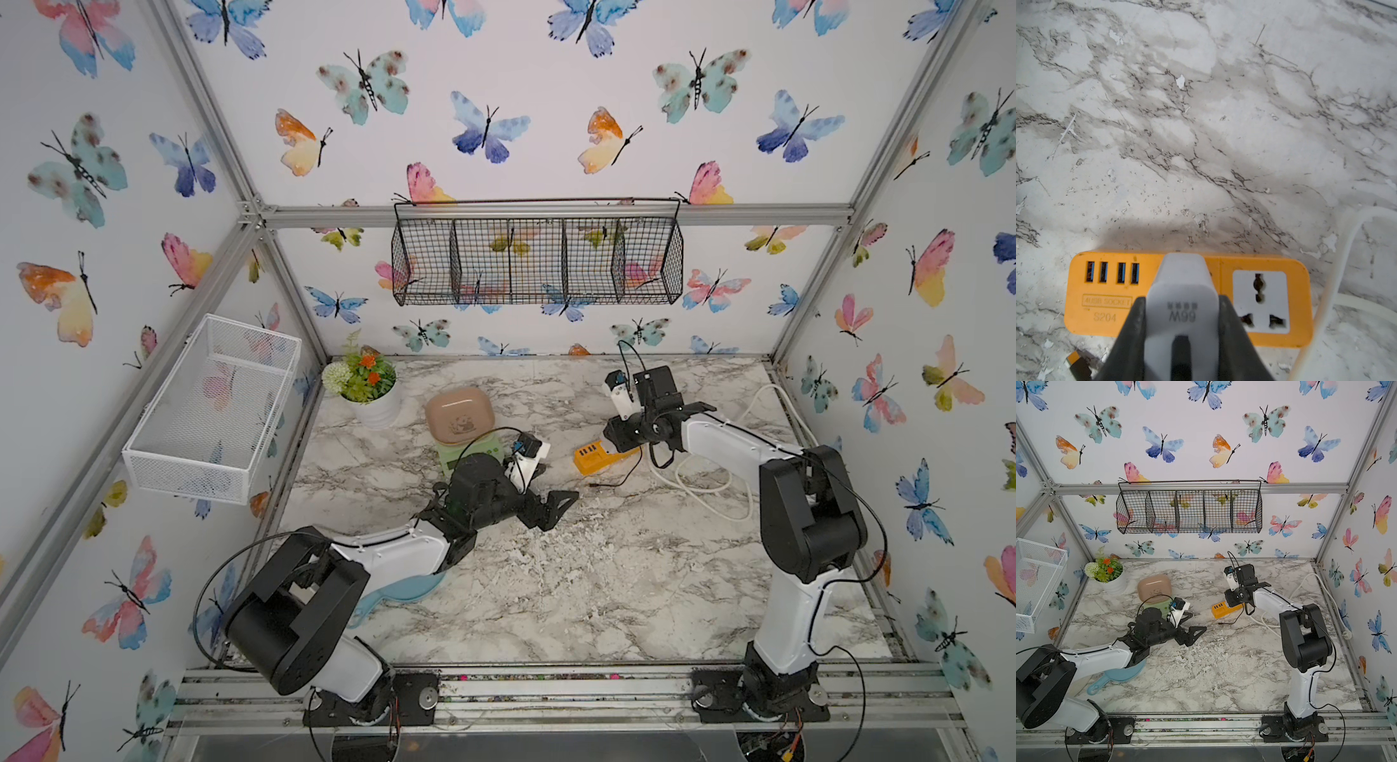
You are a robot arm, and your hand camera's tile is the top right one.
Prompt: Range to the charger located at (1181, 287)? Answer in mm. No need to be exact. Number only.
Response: 79

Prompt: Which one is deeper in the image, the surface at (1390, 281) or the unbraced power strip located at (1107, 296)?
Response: surface at (1390, 281)

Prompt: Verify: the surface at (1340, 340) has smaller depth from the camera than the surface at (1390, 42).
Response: yes

